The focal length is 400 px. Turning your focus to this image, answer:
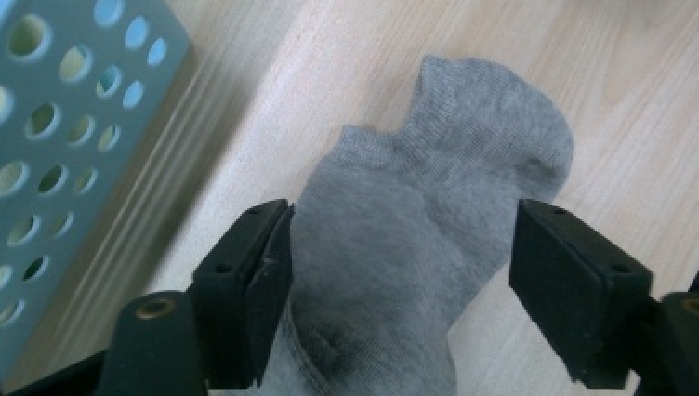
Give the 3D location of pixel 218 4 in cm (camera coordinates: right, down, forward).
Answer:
(-4.7, -7.0, 14.8)

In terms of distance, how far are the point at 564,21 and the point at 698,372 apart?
150 mm

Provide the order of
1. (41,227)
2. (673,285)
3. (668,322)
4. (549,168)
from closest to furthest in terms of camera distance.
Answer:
(668,322), (41,227), (549,168), (673,285)

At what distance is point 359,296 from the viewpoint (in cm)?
13.5

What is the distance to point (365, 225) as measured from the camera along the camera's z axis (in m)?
0.139

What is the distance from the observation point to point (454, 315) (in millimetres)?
151

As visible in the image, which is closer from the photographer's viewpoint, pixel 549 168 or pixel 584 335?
pixel 584 335

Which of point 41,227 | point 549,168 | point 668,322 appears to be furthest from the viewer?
point 549,168

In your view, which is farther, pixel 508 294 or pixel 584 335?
pixel 508 294

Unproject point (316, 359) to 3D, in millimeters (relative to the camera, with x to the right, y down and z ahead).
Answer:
(-10, 52, 130)

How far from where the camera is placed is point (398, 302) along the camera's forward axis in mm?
133

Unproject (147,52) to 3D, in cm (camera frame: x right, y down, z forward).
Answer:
(-5.8, -4.2, 11.8)

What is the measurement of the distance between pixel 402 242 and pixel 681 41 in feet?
0.483

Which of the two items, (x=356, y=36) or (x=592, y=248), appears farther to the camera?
(x=356, y=36)

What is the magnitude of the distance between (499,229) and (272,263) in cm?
9.3

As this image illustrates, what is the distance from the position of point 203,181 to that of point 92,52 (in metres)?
0.061

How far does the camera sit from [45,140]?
9.5cm

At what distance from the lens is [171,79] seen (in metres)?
0.143

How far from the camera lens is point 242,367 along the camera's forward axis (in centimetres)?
7.1

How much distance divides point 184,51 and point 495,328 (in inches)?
6.12

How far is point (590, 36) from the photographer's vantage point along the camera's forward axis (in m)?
0.161

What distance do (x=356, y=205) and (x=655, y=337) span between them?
0.304ft

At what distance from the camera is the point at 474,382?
158 mm
